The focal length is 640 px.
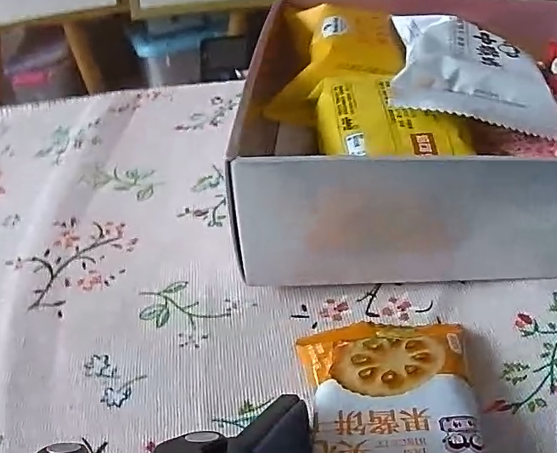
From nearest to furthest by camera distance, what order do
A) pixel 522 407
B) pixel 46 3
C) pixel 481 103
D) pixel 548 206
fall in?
pixel 522 407
pixel 548 206
pixel 481 103
pixel 46 3

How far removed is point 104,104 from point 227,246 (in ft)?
0.51

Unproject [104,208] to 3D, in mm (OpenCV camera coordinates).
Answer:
(-75, -8, 262)

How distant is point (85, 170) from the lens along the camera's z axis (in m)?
0.29

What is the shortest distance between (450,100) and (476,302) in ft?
0.22

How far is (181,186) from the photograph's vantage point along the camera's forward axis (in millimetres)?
271

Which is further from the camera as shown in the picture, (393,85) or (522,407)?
(393,85)

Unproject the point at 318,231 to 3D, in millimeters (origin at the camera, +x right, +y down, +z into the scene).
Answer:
(12, 2, 191)

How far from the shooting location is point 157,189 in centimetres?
27.1

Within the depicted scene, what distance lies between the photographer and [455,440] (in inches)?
5.22

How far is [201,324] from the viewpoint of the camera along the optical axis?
20.2 cm

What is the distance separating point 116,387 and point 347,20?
0.638 feet

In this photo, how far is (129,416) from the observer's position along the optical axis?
0.569ft

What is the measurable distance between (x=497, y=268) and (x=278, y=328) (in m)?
0.07

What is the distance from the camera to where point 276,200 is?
0.608ft

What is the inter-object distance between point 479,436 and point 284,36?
0.753 feet

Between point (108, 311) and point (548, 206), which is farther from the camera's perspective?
point (108, 311)

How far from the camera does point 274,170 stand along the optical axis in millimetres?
180

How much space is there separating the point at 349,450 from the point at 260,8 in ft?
3.12

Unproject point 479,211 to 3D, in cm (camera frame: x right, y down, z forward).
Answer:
(6.0, -0.5, 18.3)

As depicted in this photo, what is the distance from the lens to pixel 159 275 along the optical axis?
0.735ft

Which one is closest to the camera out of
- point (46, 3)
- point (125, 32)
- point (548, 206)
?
point (548, 206)
